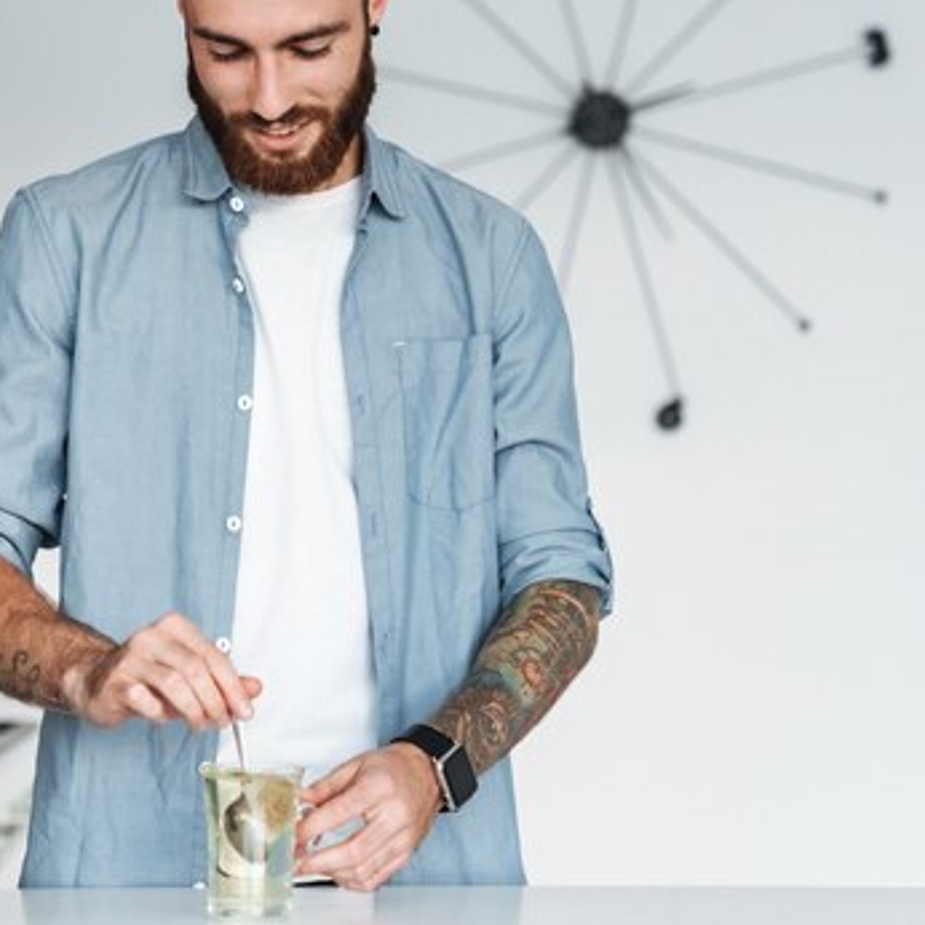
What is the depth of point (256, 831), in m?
1.401
